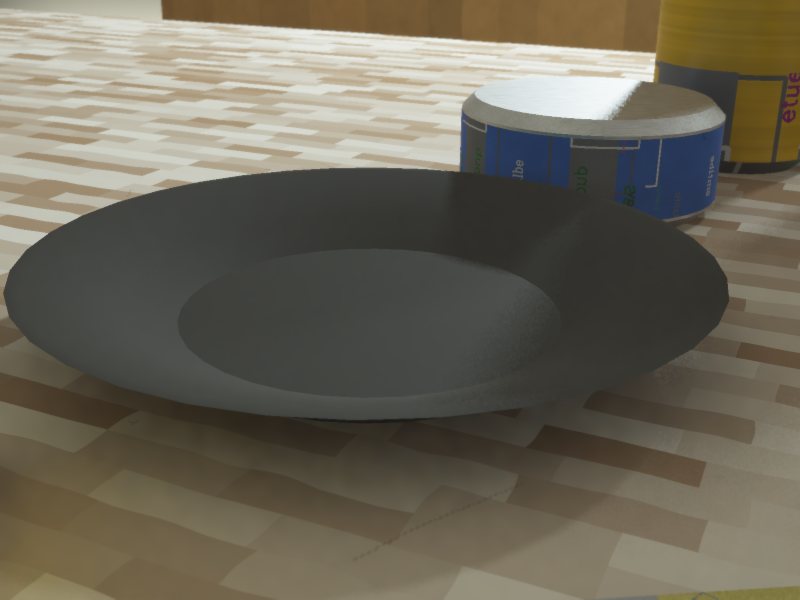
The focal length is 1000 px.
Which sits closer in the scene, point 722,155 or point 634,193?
point 634,193

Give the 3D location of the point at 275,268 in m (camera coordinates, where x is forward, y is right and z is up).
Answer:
(0.261, -0.033, 0.008)

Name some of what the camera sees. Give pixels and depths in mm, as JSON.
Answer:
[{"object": "can", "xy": [599, 140], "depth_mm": 289}]

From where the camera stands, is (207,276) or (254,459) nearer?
(254,459)

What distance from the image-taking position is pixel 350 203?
0.29 metres

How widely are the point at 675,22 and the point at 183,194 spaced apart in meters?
0.20

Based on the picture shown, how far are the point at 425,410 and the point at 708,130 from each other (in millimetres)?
180

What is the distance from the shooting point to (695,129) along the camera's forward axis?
29.6 cm

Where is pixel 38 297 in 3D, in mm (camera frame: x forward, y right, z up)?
(207, -75, 1)

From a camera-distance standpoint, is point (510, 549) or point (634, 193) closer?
point (510, 549)

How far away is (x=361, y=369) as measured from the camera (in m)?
0.20

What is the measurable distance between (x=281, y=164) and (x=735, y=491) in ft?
0.81

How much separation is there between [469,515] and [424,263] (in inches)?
4.38

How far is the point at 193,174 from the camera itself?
365mm

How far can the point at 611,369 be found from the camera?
178 mm

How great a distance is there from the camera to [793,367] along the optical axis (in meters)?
0.22

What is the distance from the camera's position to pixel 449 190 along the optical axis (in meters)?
0.29

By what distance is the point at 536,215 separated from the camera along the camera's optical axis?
0.903ft
